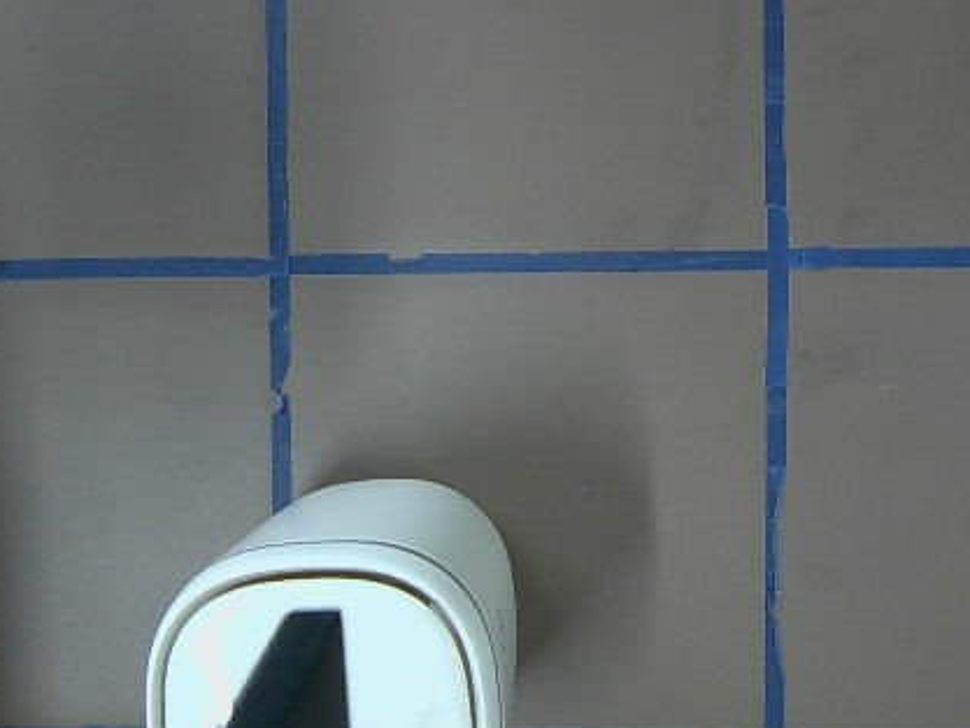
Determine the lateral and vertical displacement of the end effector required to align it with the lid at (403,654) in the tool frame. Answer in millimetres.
Left: 80 millimetres and down: 121 millimetres.
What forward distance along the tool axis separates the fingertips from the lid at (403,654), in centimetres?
22.4 centimetres.
